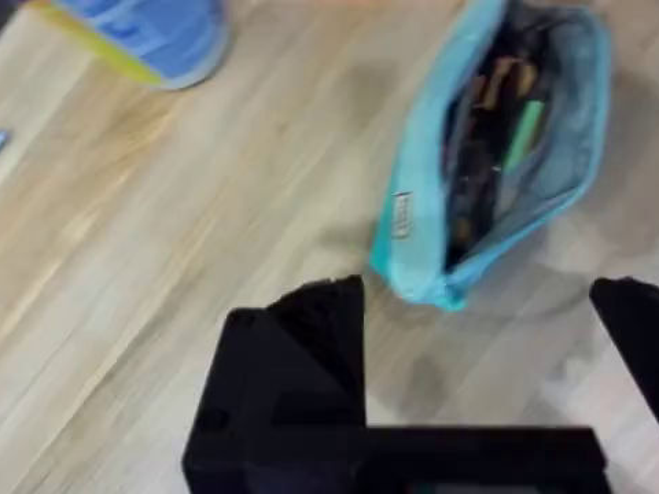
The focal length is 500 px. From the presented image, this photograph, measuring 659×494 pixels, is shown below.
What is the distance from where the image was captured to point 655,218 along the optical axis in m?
0.357

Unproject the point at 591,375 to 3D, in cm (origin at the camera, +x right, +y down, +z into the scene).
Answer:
(19.5, 9.6, 35.9)

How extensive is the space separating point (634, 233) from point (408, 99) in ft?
0.660

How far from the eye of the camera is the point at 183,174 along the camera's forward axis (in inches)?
16.90

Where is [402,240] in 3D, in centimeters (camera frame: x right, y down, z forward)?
(5.1, -0.4, 34.6)

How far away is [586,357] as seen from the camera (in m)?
0.361

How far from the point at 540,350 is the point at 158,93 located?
37.5 cm

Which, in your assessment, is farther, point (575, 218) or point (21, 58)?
point (21, 58)

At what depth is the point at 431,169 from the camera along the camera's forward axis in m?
0.328

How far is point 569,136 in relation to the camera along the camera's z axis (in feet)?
1.004

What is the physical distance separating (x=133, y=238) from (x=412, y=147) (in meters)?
0.246

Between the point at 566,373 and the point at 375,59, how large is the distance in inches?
11.28

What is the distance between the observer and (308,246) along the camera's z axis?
406 mm

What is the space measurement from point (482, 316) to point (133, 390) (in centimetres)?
29.2

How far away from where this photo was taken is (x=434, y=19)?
396 millimetres

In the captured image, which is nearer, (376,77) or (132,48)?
(132,48)

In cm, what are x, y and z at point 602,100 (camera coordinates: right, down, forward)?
(15.9, -8.5, 28.2)

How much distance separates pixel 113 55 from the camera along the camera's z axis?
0.367 meters

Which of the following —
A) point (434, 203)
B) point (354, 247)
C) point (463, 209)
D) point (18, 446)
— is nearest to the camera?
point (434, 203)

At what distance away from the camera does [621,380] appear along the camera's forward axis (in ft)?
1.165

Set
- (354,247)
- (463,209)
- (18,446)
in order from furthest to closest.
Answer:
(18,446) → (354,247) → (463,209)

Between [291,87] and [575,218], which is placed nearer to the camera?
[575,218]

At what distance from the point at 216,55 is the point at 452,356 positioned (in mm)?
303
